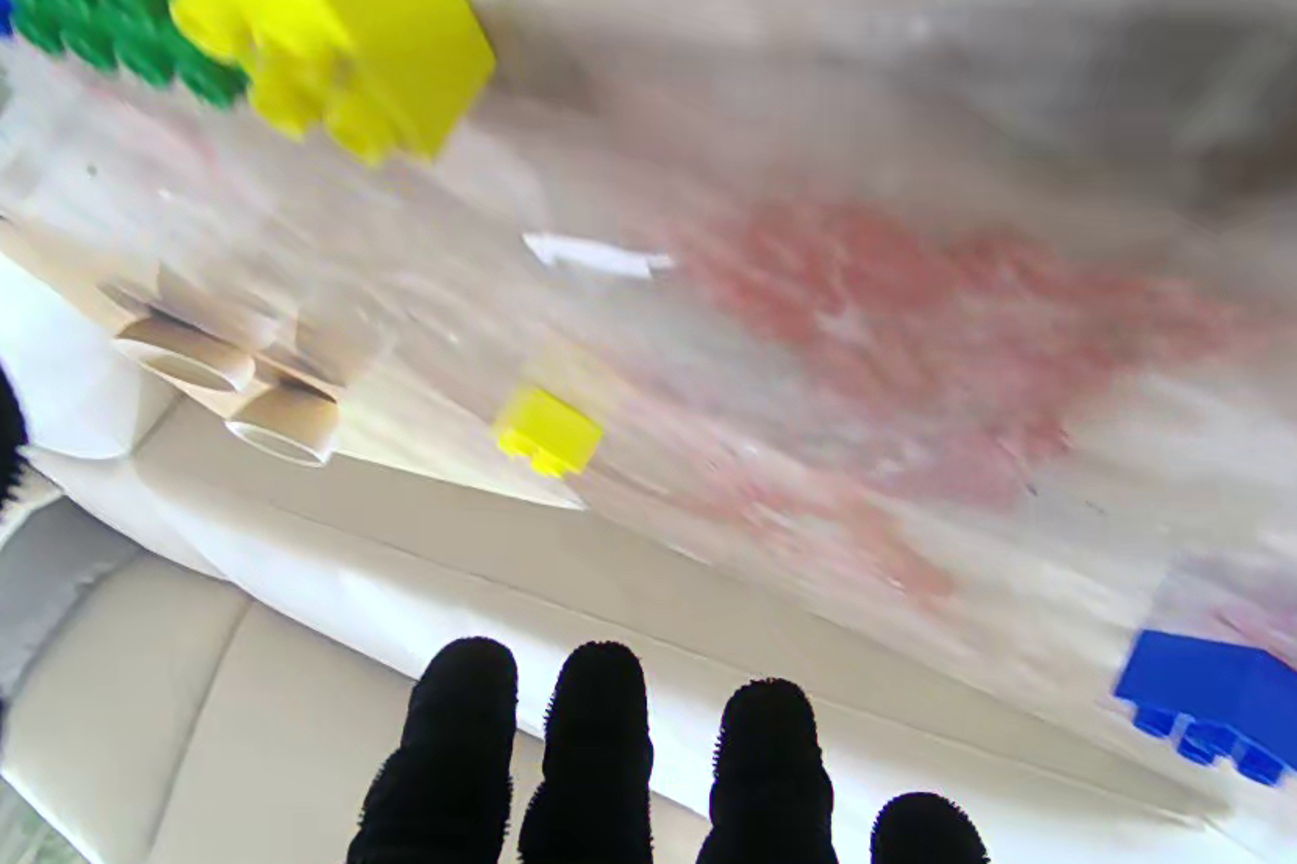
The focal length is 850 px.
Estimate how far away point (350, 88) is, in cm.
11.2
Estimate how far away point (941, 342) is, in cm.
13.7
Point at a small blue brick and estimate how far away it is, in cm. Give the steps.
Pixel: (1216, 696)
Edge pixels: (1211, 763), (1248, 646)
Apparent size = sqrt((1248 - 1211)^2 + (763 - 646)^2) = 123 px
Physical size: about 2.8 cm
Depth = focal length * physical size / apparent size = 850 * 2.8 / 123 = 19.3 cm
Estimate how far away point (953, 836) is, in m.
0.120
